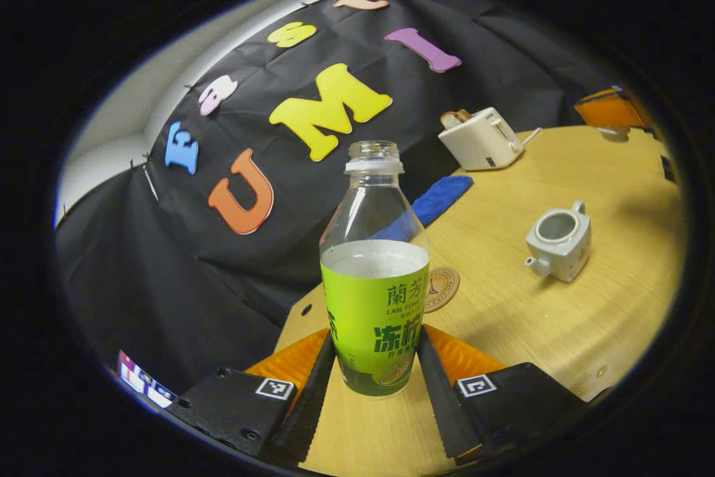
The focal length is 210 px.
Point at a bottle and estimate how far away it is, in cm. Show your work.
Location: (375, 240)
Edges: (321, 268), (428, 268)
Apparent span = 428 - 321 = 107 px
Actual span ≈ 5.3 cm
Distance from the camera = focal length × actual span / apparent span = 210 × 5.3 / 107 = 10.4 cm
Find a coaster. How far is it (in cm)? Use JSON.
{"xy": [442, 289], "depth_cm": 28.1}
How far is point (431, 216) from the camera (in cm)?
47.3
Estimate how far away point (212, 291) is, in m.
0.636
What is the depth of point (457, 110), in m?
0.509
